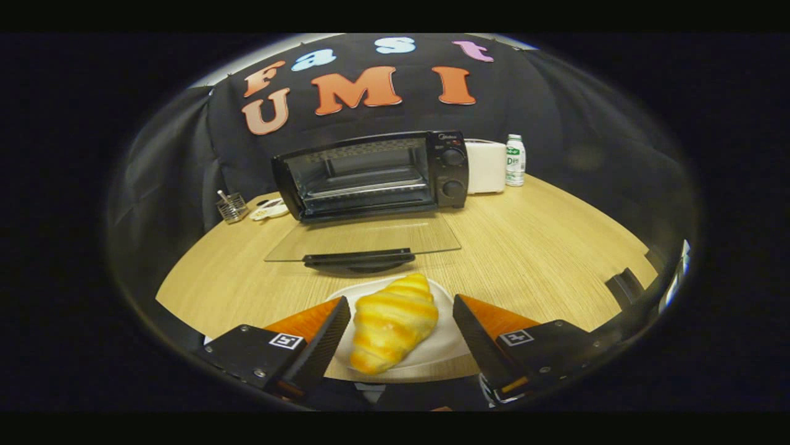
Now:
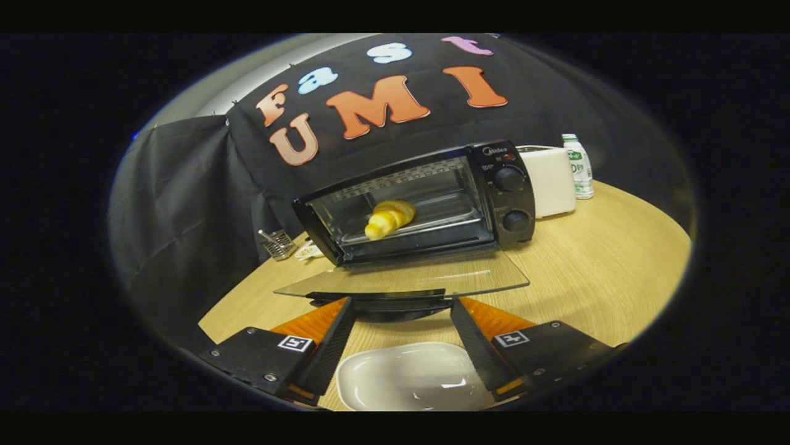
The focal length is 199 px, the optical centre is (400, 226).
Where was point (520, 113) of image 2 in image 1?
[482, 112]
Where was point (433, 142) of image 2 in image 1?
[394, 126]
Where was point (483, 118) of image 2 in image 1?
[447, 112]
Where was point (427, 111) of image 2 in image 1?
[399, 100]
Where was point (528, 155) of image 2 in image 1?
[472, 145]
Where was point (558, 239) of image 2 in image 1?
[487, 210]
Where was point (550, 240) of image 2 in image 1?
[479, 209]
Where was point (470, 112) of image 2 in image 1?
[437, 106]
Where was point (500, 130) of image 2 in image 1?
[458, 123]
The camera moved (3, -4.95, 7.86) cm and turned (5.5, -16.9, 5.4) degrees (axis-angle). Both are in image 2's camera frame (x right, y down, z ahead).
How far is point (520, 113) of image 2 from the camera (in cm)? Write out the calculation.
Same point in image 1: (482, 112)
Lens distortion: too large to triangulate
Estimated depth ~ 52.8 cm
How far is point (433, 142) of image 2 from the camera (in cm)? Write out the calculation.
Same point in image 1: (394, 126)
Lens distortion: too large to triangulate
Estimated depth ~ 68.1 cm
